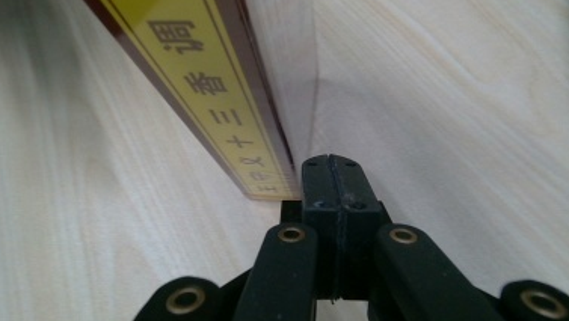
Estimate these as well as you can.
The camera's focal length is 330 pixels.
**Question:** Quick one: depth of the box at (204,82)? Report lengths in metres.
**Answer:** It's about 0.060 m away.

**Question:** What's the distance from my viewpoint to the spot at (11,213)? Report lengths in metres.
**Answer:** Maybe 0.144 m.

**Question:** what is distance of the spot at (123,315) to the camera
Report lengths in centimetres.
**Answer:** The spot at (123,315) sits about 12.1 cm away.

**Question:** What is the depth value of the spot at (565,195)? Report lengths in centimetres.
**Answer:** 11.4 cm from the camera.

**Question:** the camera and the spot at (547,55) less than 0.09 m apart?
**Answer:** no

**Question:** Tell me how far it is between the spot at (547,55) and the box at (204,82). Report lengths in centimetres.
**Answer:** Roughly 15.3 cm in a straight line.

